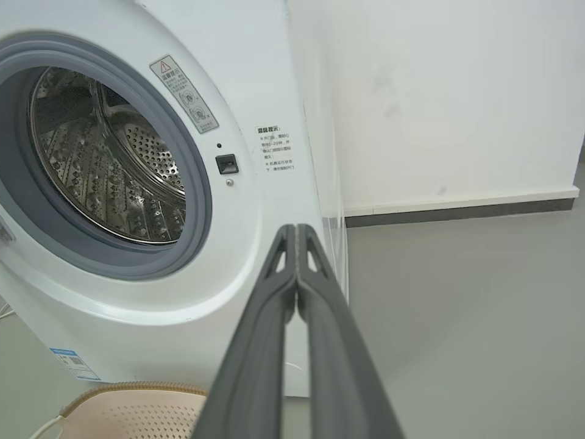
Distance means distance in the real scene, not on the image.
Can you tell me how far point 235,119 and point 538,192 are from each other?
0.98m

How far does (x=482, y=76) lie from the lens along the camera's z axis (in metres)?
0.75

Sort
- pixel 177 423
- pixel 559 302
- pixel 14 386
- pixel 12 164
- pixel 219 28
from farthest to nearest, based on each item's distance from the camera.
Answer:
pixel 14 386 → pixel 559 302 → pixel 177 423 → pixel 12 164 → pixel 219 28

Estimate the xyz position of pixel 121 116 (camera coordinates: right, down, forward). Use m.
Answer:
(-0.421, -0.255, 0.730)

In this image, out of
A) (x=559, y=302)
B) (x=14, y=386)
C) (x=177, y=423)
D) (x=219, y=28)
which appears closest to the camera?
(x=219, y=28)

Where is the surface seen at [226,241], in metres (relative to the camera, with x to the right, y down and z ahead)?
(-0.089, 0.030, 0.409)

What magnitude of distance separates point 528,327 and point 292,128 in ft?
2.20

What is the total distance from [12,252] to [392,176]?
91.9cm

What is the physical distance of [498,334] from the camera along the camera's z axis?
61.9 cm

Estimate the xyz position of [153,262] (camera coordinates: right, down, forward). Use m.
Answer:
(-0.208, 0.064, 0.450)

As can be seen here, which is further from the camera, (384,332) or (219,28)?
(384,332)

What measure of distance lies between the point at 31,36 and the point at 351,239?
0.88 m

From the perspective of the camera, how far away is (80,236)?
501 millimetres

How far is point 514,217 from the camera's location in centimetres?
92.4

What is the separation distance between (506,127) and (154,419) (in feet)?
3.50

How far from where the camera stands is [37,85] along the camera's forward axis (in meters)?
0.42

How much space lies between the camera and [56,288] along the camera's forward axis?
1.684 feet

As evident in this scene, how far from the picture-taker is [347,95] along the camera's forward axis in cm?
83.3

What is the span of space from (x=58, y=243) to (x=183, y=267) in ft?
0.68

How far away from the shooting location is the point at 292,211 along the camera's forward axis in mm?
343

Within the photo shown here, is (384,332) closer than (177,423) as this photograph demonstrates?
No

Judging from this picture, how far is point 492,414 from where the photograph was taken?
496 mm

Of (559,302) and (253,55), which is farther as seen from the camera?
(559,302)
